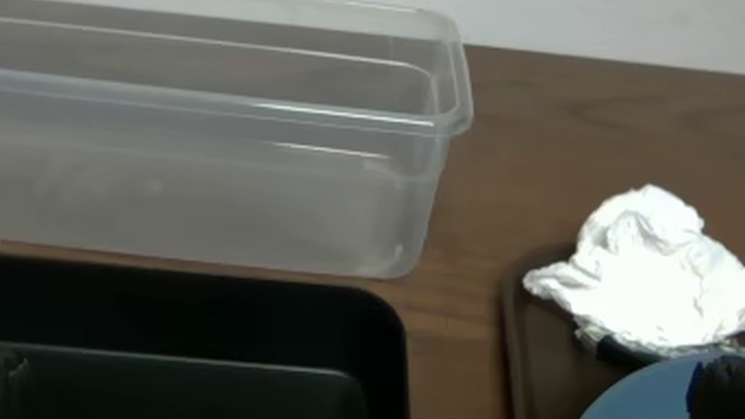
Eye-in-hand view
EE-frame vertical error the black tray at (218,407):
down 5.6 inches
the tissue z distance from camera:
12.7 inches
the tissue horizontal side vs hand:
right
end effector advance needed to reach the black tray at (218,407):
5.3 inches
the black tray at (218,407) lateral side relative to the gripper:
left
